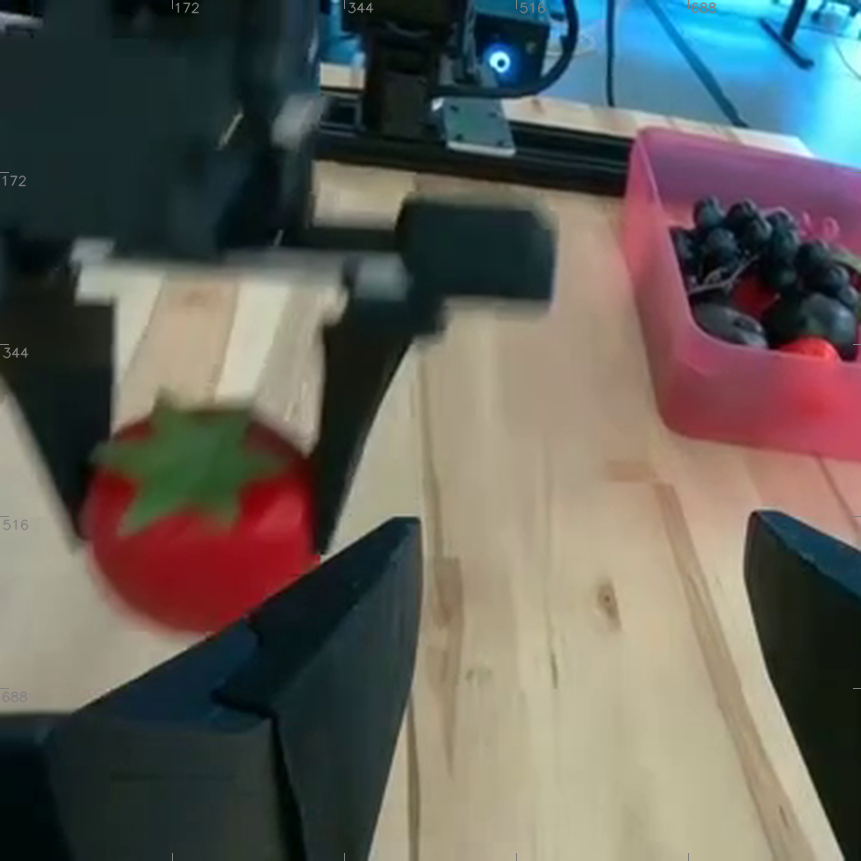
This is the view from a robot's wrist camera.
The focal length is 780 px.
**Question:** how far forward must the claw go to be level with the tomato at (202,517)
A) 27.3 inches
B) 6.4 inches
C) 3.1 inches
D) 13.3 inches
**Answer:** C

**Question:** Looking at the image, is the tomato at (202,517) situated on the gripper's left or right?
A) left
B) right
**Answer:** A

